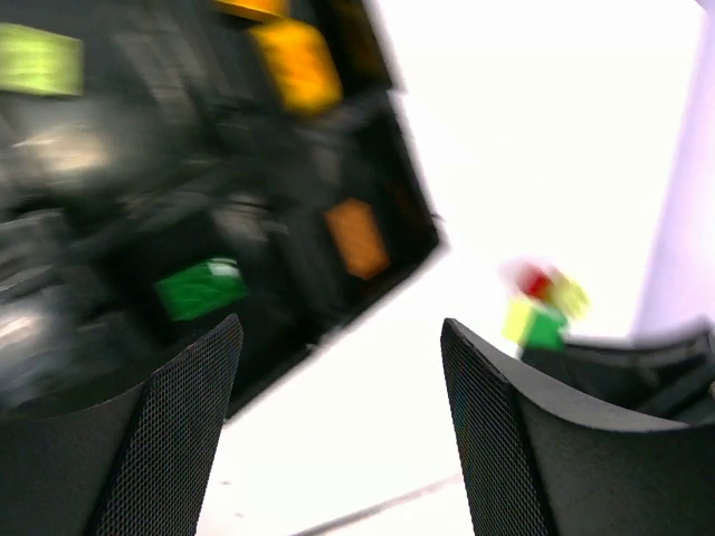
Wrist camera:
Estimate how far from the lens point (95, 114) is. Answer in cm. about 28.1 centimeters
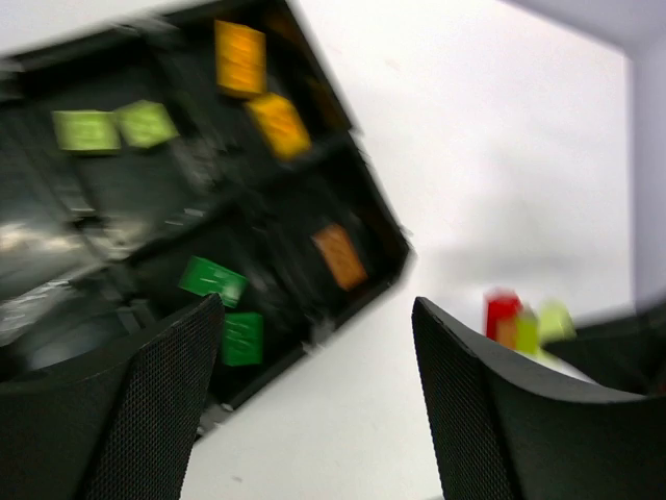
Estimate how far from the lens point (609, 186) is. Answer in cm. about 69.9 centimeters
